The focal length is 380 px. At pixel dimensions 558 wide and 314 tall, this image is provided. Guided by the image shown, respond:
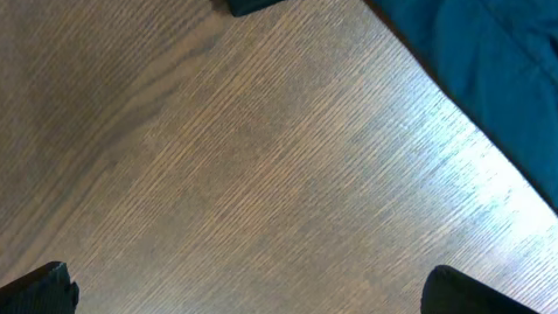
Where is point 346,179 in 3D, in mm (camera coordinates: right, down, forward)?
(42, 14, 243)

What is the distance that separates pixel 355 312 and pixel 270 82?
167 mm

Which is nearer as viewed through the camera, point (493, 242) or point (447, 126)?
point (447, 126)

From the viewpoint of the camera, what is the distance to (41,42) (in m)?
0.208

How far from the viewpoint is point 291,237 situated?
250mm

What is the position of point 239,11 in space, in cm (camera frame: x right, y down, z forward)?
(-2.2, -8.0, 20.5)

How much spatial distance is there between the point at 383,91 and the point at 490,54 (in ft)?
0.211

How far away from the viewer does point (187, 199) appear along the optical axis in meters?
0.238

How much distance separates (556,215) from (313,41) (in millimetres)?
195

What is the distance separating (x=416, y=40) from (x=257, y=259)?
0.167m

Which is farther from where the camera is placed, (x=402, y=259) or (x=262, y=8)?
(x=402, y=259)

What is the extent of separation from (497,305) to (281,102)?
0.169m

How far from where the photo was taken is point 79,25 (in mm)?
207

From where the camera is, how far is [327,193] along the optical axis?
24.4cm

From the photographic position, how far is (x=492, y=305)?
0.248ft

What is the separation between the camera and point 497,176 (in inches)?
9.87

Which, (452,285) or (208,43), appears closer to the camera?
(452,285)

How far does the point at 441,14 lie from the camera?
0.219m

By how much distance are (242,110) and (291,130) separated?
3.2cm

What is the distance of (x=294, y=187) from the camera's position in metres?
0.242

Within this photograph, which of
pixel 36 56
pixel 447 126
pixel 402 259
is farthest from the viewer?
pixel 402 259

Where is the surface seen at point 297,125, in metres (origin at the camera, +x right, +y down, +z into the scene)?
(0.011, -0.019, 0.232)

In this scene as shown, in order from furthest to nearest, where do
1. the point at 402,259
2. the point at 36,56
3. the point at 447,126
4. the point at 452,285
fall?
the point at 402,259 > the point at 447,126 > the point at 36,56 > the point at 452,285
